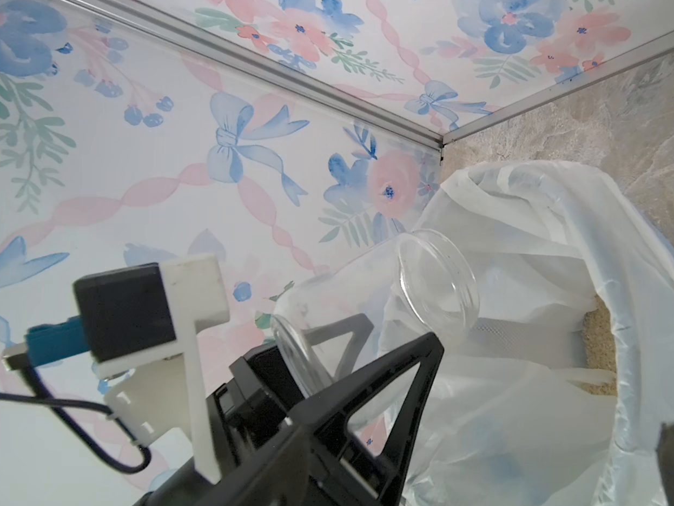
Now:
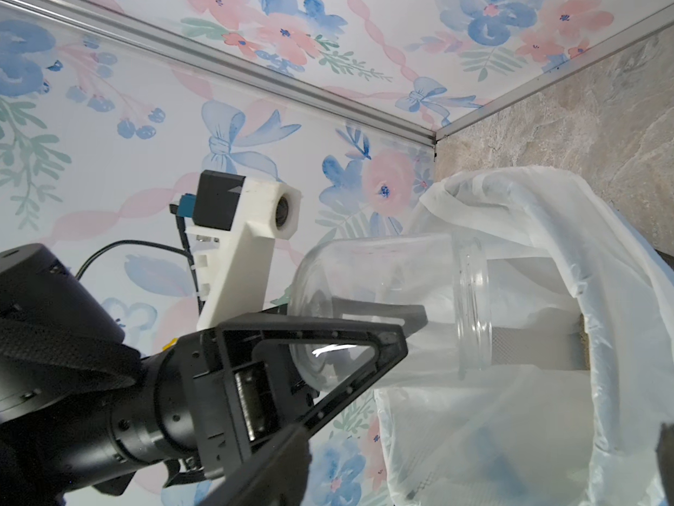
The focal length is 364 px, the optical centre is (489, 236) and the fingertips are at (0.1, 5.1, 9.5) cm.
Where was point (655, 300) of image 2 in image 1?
out of view
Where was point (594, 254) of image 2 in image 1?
[622, 253]
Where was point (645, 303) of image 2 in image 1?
[669, 306]
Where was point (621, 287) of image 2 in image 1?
[646, 288]
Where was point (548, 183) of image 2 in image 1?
[576, 179]
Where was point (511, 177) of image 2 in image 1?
[540, 170]
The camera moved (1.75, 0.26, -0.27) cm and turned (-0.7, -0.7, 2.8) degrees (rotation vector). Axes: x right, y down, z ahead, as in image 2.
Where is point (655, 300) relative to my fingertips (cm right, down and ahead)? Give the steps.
Same point in image 1: out of view, so can't triangulate
Estimated depth ≈ 19.1 cm
Right of the camera ≈ 8.7 cm
Down from the camera ≈ 3.1 cm
Offset = (right, down, depth) − fingertips = (8.7, 3.1, 19.1) − (0.1, 5.1, 9.5) = (8.6, -2.0, 9.6) cm
Would the fingertips close on that exact spot? no
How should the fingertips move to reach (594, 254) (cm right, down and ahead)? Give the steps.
Same point in image 1: (622, 253)
Lens distortion: small
Without the rotation = (622, 253) rotated by (0.7, 0.7, -2.8) degrees = (628, 242)
Disparity in x = 628 − 594 = 34 px
Pixels from centre = 628 − 489 = 139 px
Depth = (focal length × move right − pixels from centre × move ahead) / disparity = (364 × 1.75 − 139 × (-0.27)) / 34 = (637 − (-37.53)) / 34 = 674.53 / 34 = 19.8 cm
Right of the camera = (x − centre x) × depth / focal length = (594 − 489) × 19.8 / 364 = 5.7 cm
Down from the camera = (y − centre y) × depth / focal length = (254 − 236) × 19.8 / 364 = 1.0 cm
Offset = (right, down, depth) − fingertips = (5.7, 1.0, 19.8) − (0.1, 5.1, 9.5) = (5.6, -4.1, 10.3) cm
Would the fingertips close on that exact spot? no
